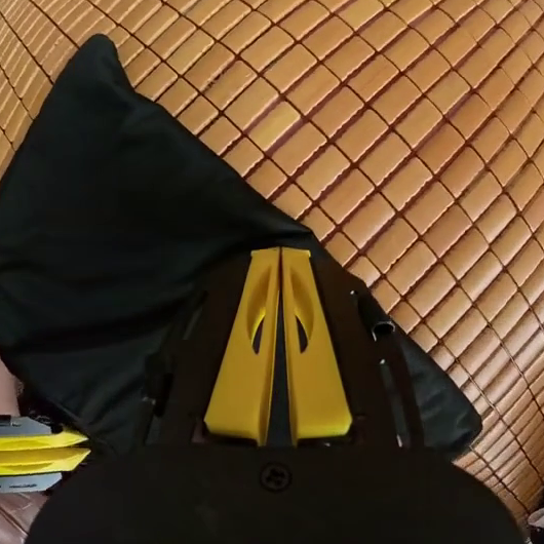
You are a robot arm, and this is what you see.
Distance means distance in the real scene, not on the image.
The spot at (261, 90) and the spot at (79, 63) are 15.4 centimetres apart.
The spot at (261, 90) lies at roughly 17.5 centimetres from the camera.
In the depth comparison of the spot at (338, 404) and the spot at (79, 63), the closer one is the spot at (338, 404).
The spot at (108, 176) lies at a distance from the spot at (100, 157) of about 1.7 centimetres.
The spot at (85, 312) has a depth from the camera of 20.3 centimetres.
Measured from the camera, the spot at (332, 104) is 17.4 centimetres away.
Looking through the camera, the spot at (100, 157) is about 17.9 centimetres away.
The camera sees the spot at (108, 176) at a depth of 18.2 centimetres.
